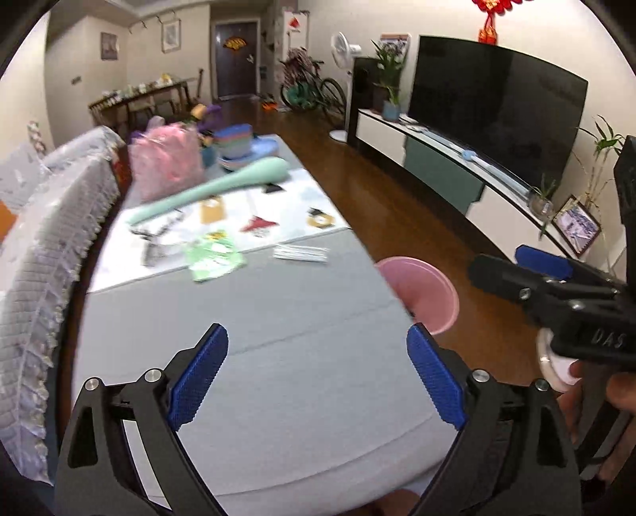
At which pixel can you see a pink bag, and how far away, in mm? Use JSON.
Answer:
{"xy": [167, 162], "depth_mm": 493}

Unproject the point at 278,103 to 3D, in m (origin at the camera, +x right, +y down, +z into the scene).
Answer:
(-0.641, -2.533, 3.362)

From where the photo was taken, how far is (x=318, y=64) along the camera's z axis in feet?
6.98

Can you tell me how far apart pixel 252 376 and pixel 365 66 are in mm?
2132

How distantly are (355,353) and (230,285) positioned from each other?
0.23 meters

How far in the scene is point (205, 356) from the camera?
86 millimetres

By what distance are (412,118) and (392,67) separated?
471 mm

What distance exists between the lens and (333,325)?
0.35 m

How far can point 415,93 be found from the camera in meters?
1.24

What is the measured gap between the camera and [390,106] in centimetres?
133.3

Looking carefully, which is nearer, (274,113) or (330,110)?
(330,110)

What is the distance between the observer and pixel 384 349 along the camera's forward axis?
328 mm

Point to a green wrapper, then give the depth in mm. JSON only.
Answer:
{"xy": [215, 260], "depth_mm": 431}

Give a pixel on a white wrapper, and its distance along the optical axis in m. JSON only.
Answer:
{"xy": [302, 252], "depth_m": 0.461}

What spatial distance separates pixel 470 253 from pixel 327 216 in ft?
3.19

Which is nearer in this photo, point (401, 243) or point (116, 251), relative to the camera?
point (116, 251)

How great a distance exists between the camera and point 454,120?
1.07 meters

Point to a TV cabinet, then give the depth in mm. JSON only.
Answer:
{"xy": [457, 174], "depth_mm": 1020}

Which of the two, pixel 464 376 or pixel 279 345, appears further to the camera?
pixel 279 345

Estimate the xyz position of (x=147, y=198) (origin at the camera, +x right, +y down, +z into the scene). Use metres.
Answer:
(-0.498, -0.178, 0.573)

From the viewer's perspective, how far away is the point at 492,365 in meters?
0.69
